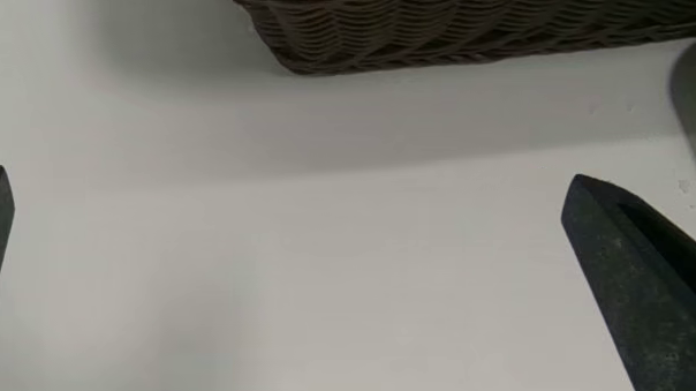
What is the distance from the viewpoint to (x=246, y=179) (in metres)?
0.308

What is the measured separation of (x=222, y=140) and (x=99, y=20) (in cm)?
9.5

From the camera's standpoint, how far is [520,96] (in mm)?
334

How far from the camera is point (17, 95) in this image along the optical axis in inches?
12.76

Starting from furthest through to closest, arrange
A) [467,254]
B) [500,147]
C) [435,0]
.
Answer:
[500,147]
[467,254]
[435,0]

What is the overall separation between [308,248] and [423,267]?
45mm

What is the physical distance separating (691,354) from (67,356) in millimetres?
230

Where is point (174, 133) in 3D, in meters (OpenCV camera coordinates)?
(-0.076, -0.027, 0.318)

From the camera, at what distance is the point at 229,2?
35.4cm

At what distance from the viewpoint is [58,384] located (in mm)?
262

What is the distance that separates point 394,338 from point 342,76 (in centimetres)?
12.1

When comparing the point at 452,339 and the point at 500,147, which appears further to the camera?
the point at 500,147

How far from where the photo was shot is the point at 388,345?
0.277m

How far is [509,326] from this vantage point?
0.931 feet

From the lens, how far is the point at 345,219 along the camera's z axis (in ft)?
0.989

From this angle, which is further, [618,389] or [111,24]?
[111,24]

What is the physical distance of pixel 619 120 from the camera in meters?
0.330

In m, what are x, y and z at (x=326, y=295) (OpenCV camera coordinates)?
(-0.009, 0.038, 0.285)

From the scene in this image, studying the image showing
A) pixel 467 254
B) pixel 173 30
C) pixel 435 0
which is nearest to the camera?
pixel 435 0

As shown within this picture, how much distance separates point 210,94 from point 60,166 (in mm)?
73

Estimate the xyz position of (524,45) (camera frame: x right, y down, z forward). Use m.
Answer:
(0.073, -0.063, 0.331)

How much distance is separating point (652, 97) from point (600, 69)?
0.024 metres
